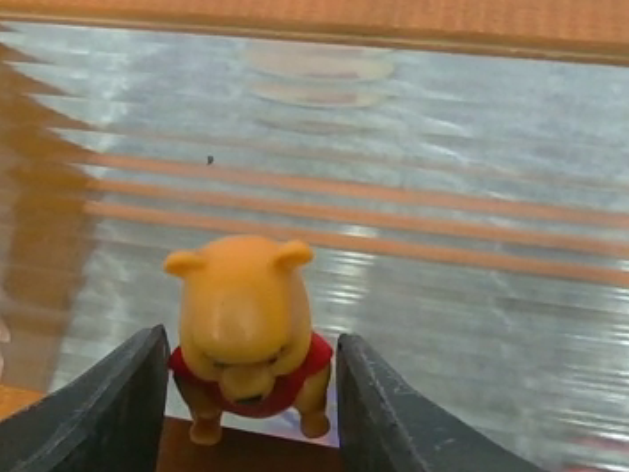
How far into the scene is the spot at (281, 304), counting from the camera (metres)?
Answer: Around 0.117 metres.
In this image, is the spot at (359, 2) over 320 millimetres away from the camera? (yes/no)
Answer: No.
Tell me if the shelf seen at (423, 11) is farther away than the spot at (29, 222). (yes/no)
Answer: No.
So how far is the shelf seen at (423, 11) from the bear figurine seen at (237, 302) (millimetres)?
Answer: Around 106 millimetres.
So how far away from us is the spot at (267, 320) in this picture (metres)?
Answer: Around 0.114 metres.
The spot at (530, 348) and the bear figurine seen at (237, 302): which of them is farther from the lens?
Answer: The spot at (530, 348).
